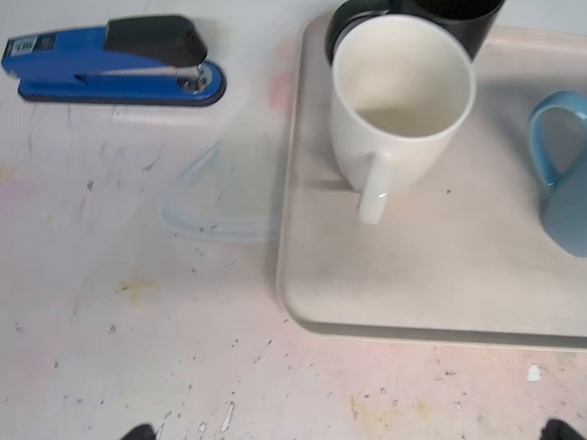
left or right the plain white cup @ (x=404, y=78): right
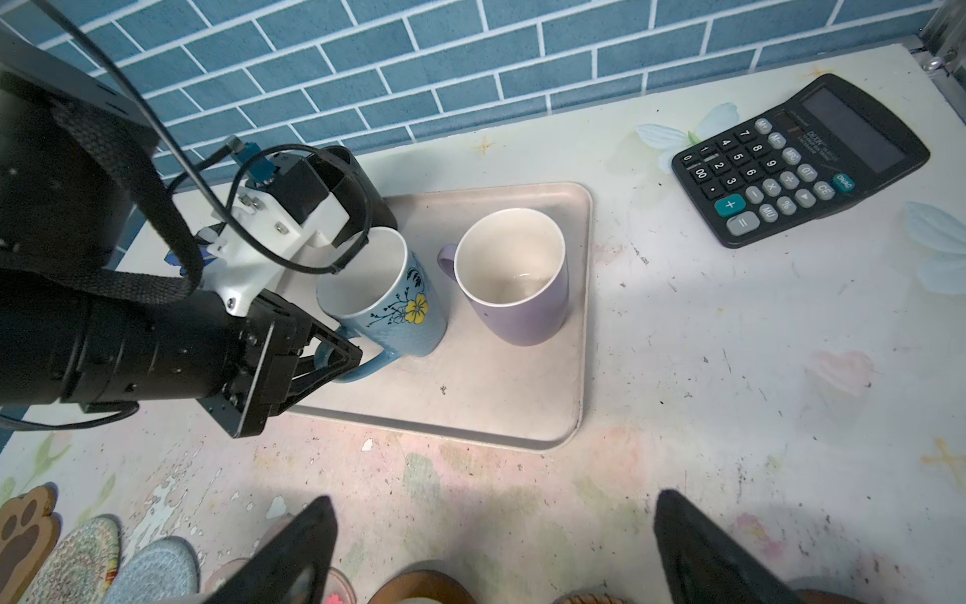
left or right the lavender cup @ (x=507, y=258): right
